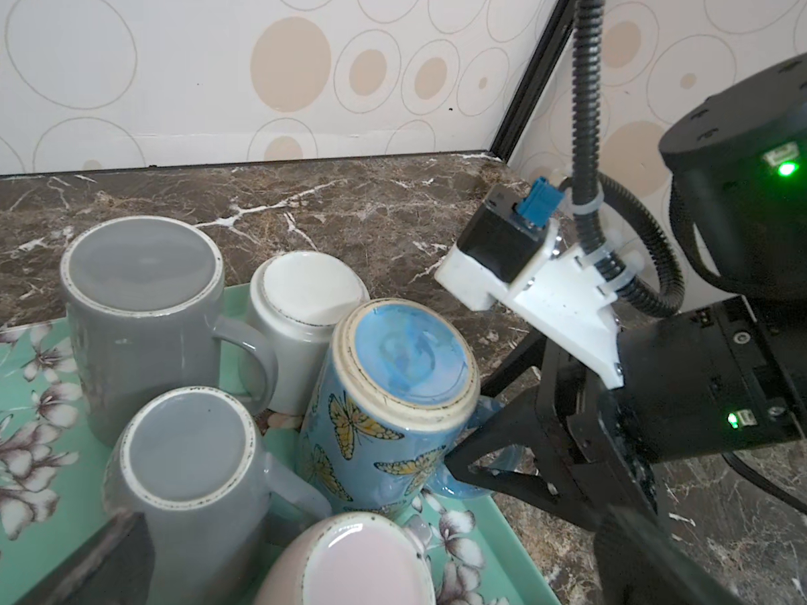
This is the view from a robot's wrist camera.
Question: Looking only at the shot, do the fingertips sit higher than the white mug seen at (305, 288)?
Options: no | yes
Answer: no

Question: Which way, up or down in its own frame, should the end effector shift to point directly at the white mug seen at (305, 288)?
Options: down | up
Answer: down

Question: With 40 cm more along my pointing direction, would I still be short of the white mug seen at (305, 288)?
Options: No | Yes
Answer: No

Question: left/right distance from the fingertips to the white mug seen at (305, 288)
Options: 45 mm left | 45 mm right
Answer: 45 mm left

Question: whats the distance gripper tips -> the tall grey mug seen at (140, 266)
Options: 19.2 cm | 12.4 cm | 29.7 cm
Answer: 19.2 cm

